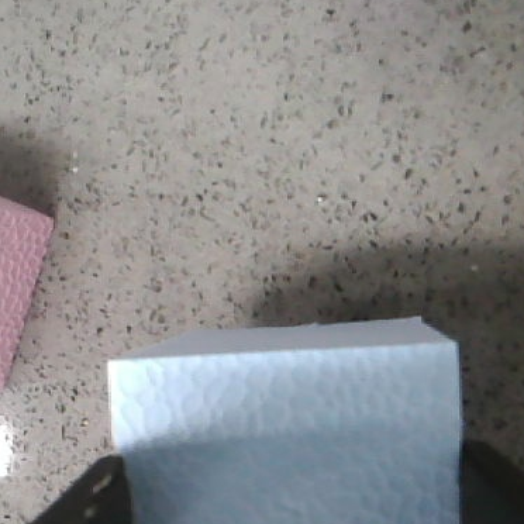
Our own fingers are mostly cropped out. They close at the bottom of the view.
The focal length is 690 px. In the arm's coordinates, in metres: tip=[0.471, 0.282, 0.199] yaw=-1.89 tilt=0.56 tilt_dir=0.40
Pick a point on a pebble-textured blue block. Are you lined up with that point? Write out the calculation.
Pebble-textured blue block: at (293, 452)
Spot straight below the gripper: (305, 503)
Offset right in the image ≈ 0.002 m
Offset up in the image ≈ 0.010 m
Image right, in the arm's axes = (cos(yaw), sin(yaw)) = (cos(-1.89), sin(-1.89)) = (-0.314, -0.949)
Image up, in the arm's axes = (-sin(yaw), cos(yaw)) = (0.949, -0.314)
Move = offset right × image right + offset up × image up = 0.002 × (-0.314, -0.949) + 0.010 × (0.949, -0.314) = (0.009, -0.005) m
Target = tip + move = (0.471, 0.282) + (0.009, -0.005) = (0.480, 0.277) m
Length of the move = √(0.009² + (-0.005)²) = 0.010 m
Lined up (within 0.02 m)? 0.010 < 0.02, so yes
